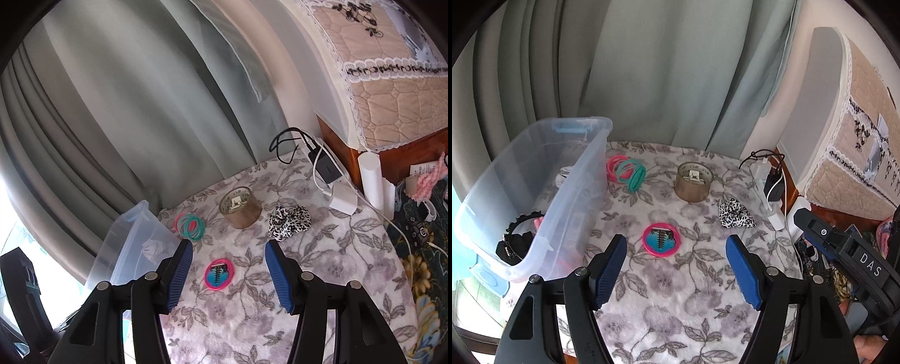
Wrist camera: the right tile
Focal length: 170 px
The pink-rimmed hair clip card at (660, 239) is how far from the camera? -> Approx. 31.4 cm.
I need the width of the pink-rimmed hair clip card at (660, 239). -> Approx. 7.4 cm.
What's the z-distance of the gold tape roll at (694, 182) from the camera? -> Approx. 38.6 cm.
